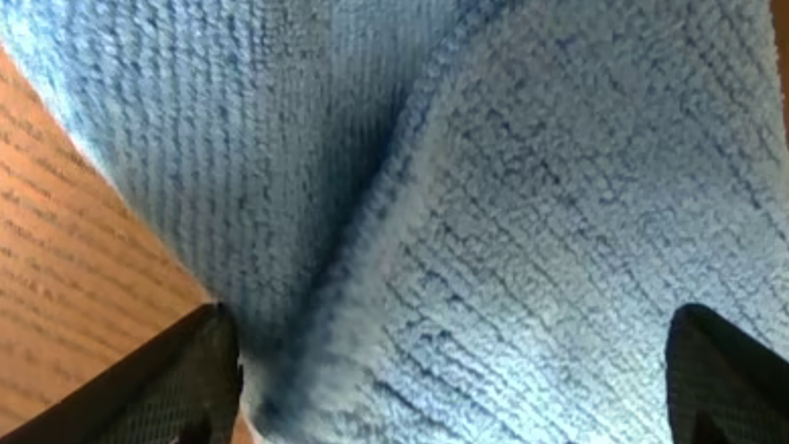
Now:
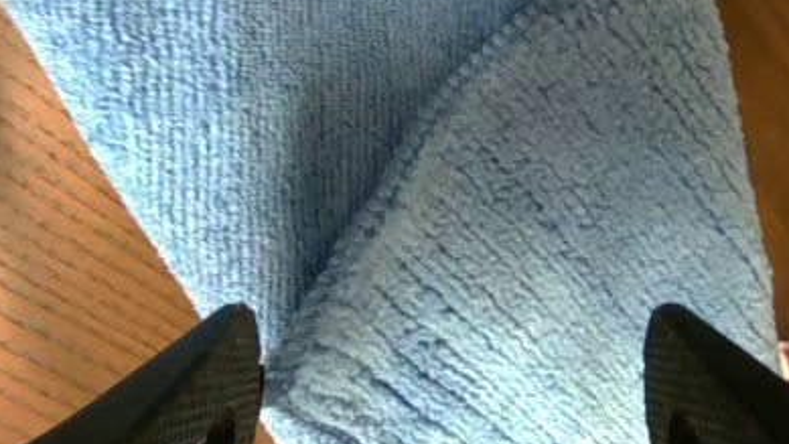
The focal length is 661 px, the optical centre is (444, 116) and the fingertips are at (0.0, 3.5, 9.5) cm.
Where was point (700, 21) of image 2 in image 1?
out of view
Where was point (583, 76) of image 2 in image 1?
[608, 26]
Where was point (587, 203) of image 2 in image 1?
[608, 175]
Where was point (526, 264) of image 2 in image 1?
[540, 245]
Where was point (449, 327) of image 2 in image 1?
[455, 317]
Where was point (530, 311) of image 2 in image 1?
[544, 297]
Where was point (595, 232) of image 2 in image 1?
[617, 207]
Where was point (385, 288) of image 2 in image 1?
[389, 278]
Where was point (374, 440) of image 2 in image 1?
out of view
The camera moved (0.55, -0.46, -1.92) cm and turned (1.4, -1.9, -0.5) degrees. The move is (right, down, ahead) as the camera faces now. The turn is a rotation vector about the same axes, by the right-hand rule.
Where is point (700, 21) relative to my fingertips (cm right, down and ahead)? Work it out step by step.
In image 1: out of view, so can't triangulate
Depth by eye ≈ 14.5 cm
Right of the camera = (x - centre x) × depth / focal length = (700 - 444) × 14.5 / 661 = 5.6 cm
Down from the camera = (y - centre y) × depth / focal length = (21 - 116) × 14.5 / 661 = -2.1 cm
From the fingertips = (right, down, depth) - fingertips = (5.6, -2.1, 14.5) - (0.0, 3.5, 9.5) = (5.6, -5.6, 5.0) cm
Between the fingers? no
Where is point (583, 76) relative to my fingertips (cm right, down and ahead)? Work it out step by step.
In image 1: (608, 26)
Lens distortion: small
Corrected for the turn = (608, 26) rotated by (-1.4, 1.9, 0.5) degrees = (632, 43)
Disparity in x = 632 - 583 = 49 px
Pixels from centre = 632 - 444 = 188 px
Depth = (focal length × move right - pixels from centre × move ahead) / disparity = (661 × 0.55 - 188 × (-1.92)) / 49 = (363.55 - (-360.96)) / 49 = 724.51 / 49 = 14.8 cm
Right of the camera = (x - centre x) × depth / focal length = (583 - 444) × 14.8 / 661 = 3.1 cm
Down from the camera = (y - centre y) × depth / focal length = (76 - 116) × 14.8 / 661 = -0.9 cm
From the fingertips = (right, down, depth) - fingertips = (3.1, -0.9, 14.8) - (0.0, 3.5, 9.5) = (3.1, -4.4, 5.3) cm
Between the fingers? no
